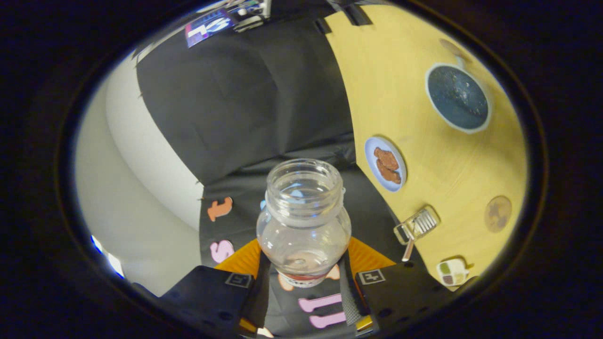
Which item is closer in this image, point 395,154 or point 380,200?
point 395,154

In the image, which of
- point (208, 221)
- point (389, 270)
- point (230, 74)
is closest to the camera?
point (389, 270)

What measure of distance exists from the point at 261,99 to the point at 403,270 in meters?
0.997

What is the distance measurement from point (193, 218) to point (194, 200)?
0.621 metres

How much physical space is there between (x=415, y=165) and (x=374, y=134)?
0.196 meters

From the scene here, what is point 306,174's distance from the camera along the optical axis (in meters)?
0.092

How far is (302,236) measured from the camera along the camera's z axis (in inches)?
3.31

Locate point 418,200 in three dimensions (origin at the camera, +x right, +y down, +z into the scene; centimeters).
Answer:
(30.2, 7.8, 32.8)

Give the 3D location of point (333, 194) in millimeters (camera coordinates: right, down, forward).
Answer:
(14, 11, 75)

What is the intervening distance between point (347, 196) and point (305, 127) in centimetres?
56.8

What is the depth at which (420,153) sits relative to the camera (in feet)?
0.867

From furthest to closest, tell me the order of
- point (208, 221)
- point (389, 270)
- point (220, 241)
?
point (208, 221) > point (220, 241) > point (389, 270)

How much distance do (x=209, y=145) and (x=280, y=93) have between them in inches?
27.20

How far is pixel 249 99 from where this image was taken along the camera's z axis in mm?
788

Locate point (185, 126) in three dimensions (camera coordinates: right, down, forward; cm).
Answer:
(-89.8, -42.2, 83.8)

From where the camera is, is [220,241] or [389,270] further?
[220,241]

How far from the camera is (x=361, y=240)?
0.577m

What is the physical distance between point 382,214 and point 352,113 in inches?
20.07

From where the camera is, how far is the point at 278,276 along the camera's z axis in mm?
576

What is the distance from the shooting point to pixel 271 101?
0.815 metres

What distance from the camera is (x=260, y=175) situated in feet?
3.697

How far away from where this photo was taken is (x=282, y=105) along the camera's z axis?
841mm
